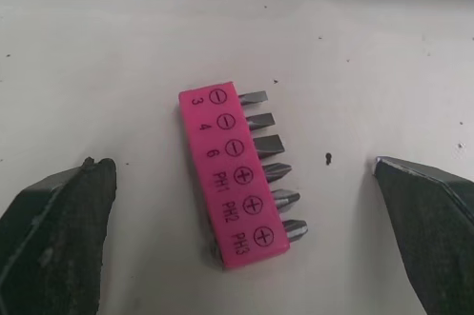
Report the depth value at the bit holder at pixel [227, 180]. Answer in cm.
About 8.9 centimetres.
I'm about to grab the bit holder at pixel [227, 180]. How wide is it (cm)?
About 1.5 centimetres.
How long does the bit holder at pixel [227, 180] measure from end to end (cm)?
About 4.6 centimetres.
